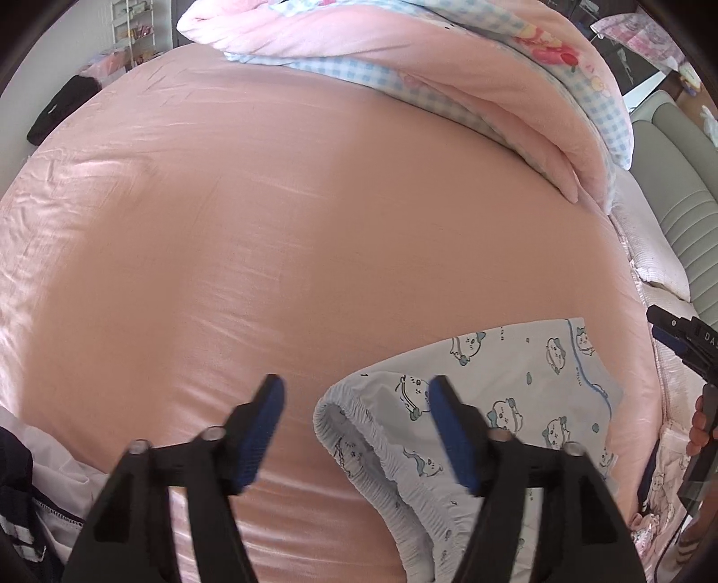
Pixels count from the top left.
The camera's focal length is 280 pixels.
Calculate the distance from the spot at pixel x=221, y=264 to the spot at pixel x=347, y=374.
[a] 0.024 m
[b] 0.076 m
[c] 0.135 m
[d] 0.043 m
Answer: c
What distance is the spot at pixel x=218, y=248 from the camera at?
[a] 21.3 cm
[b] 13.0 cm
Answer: a
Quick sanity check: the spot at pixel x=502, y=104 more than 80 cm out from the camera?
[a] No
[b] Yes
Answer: a
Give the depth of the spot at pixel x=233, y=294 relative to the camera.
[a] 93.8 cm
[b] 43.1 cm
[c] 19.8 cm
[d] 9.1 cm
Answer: c
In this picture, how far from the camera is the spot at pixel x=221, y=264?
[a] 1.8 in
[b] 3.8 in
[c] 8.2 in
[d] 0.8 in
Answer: c
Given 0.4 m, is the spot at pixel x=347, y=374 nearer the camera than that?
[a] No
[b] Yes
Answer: b
